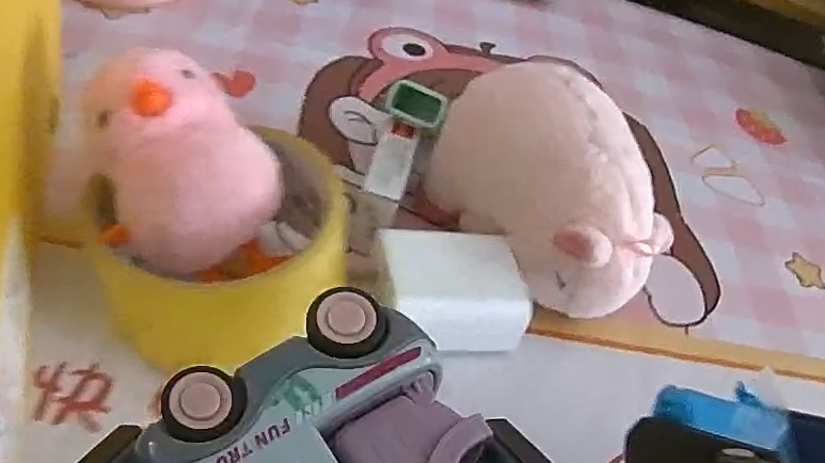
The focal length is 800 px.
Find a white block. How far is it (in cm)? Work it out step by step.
Position in the image: (455, 274)
Edge pixels: (449, 354), (459, 233)
Apparent size = √((459 - 449)² + (354 - 233)²) = 121 px
True size ≈ 4.4 cm
Depth = focal length × true size / apparent size = 800 × 4.4 / 121 = 29.1 cm
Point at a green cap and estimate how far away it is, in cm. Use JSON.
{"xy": [416, 105], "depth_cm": 32.1}
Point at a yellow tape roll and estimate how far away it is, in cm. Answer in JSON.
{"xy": [220, 301], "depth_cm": 22.9}
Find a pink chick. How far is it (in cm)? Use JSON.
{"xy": [177, 162], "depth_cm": 23.2}
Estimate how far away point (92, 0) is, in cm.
42.1
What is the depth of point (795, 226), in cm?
38.0
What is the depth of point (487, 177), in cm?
29.5
